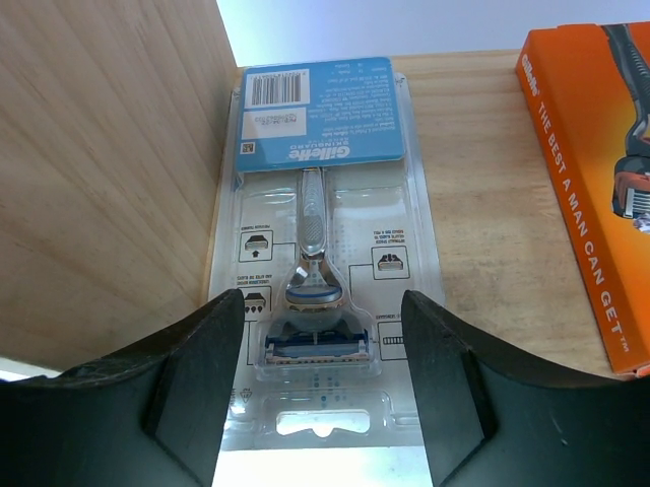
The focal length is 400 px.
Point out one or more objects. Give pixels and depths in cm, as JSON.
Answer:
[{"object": "orange box", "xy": [599, 183], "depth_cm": 16.8}, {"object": "card", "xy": [325, 233], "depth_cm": 18.3}, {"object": "shelf", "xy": [102, 172], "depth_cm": 11.2}]

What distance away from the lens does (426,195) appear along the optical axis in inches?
7.74

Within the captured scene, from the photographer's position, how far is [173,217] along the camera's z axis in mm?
155

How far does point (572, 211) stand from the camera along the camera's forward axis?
0.18m

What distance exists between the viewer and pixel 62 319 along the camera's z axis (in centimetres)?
9.5

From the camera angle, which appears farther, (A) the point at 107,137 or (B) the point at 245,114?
(B) the point at 245,114

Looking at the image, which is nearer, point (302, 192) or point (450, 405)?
point (450, 405)

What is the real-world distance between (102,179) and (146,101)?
0.04 m

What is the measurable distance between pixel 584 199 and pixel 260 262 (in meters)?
0.14

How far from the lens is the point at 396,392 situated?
0.515 feet

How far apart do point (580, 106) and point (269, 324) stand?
0.18 metres

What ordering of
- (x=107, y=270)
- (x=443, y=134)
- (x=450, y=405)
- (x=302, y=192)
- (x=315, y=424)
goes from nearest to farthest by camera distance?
(x=450, y=405)
(x=107, y=270)
(x=315, y=424)
(x=302, y=192)
(x=443, y=134)

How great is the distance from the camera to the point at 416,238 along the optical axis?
185 mm

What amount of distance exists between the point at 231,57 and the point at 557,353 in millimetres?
228

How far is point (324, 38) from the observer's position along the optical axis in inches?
11.38

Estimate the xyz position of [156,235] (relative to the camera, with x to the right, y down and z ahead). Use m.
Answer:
(-0.059, -0.002, 0.142)

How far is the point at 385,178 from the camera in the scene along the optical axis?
0.650 ft

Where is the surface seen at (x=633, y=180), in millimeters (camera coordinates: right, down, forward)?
(131, -26, 167)
